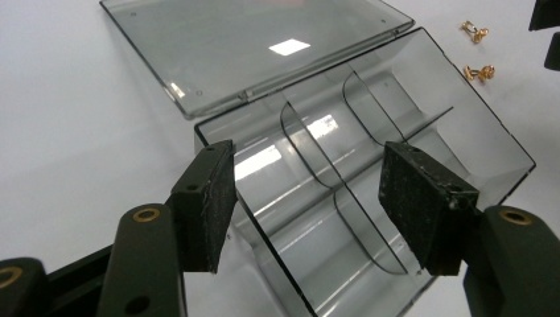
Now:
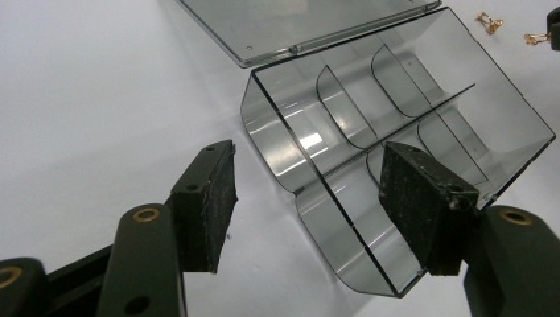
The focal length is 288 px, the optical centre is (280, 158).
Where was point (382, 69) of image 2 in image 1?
[354, 94]
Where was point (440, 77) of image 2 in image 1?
[418, 98]
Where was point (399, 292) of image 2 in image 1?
out of view
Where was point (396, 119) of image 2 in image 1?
[370, 149]
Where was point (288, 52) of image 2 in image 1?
[238, 98]
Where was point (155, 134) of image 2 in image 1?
[106, 186]
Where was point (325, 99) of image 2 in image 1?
[292, 135]
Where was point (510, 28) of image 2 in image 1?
[495, 36]
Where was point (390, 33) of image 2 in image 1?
[358, 61]
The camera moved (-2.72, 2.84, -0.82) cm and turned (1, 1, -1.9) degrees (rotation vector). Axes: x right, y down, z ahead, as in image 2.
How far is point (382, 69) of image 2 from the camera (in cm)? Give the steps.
In image 1: (354, 94)
Lens distortion: small
Without the rotation = (354, 94) rotated by (-1, -1, 1.9) degrees = (350, 102)
Disparity in y = 102 − 69 = 33 px
Pixels from centre = 102 − 158 = -56 px
Depth = (focal length × move down − pixels from centre × move ahead) / disparity = (288 × 2.84 − (-56) × (-0.82)) / 33 = (817.92 − 45.92) / 33 = 772 / 33 = 23.4 cm
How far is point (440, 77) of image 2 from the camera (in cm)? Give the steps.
In image 1: (418, 98)
Lens distortion: small
Without the rotation = (418, 98) rotated by (-1, -1, 1.9) degrees = (413, 108)
Disparity in y = 108 − 77 = 31 px
Pixels from centre = 108 − 158 = -50 px
Depth = (focal length × move down − pixels from centre × move ahead) / disparity = (288 × 2.84 − (-50) × (-0.82)) / 31 = (817.92 − 41) / 31 = 776.92 / 31 = 25.1 cm
